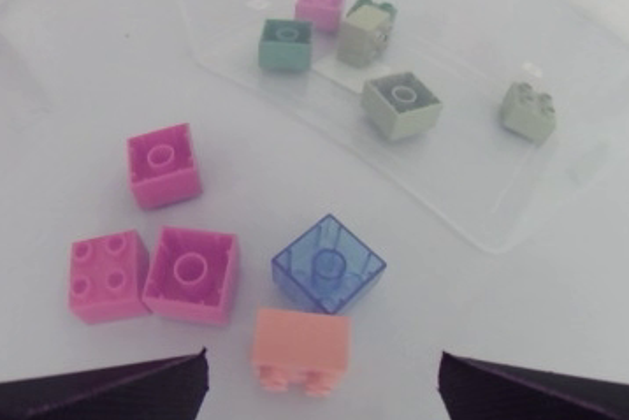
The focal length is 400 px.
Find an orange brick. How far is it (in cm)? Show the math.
Position in the image: (301, 343)
Edge pixels: (252, 347), (348, 358)
Size in the image = sqrt((348 - 252)^2 + (358 - 347)^2) = 97 px
Actual size ≈ 3.1 cm
Depth = focal length * actual size / size in the image = 400 * 3.1 / 97 = 12.8 cm
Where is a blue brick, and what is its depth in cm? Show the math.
Position in the image: (329, 264)
Edge pixels: (295, 239), (355, 299)
Size in the image = sqrt((355 - 295)^2 + (299 - 239)^2) = 85 px
Actual size ≈ 3.2 cm
Depth = focal length * actual size / size in the image = 400 * 3.2 / 85 = 15.1 cm
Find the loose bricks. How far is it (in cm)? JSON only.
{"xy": [188, 275], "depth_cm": 15.0}
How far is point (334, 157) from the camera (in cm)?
20.3
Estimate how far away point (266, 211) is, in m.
0.184
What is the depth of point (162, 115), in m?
0.208
